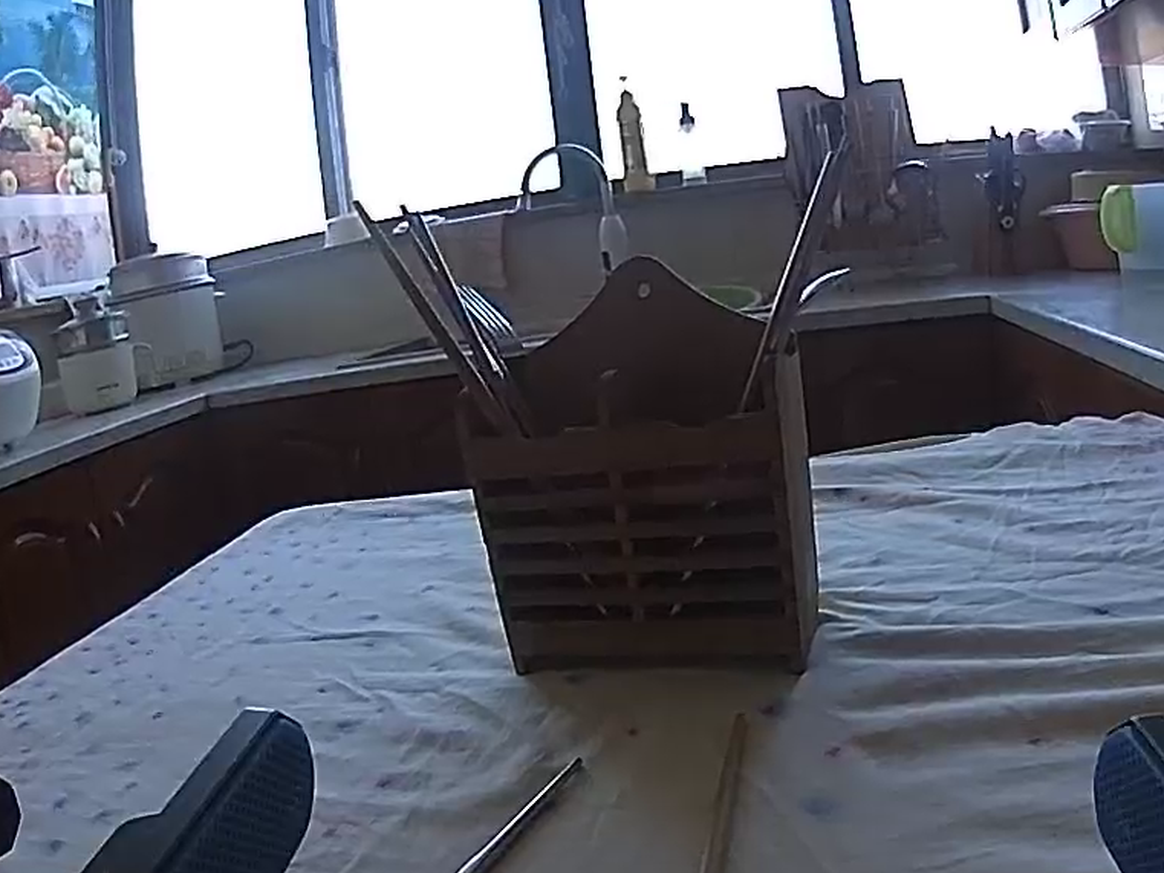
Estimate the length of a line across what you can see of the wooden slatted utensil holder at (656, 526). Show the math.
True span ~ 19.4 cm
Edge pixels: (626, 261), (646, 665)
Span in pixels = sqrt((646 - 626)**2 + (665 - 261)**2) = 404 px
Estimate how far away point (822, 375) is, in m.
1.50
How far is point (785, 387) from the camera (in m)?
0.40
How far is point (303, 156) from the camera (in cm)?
225.0
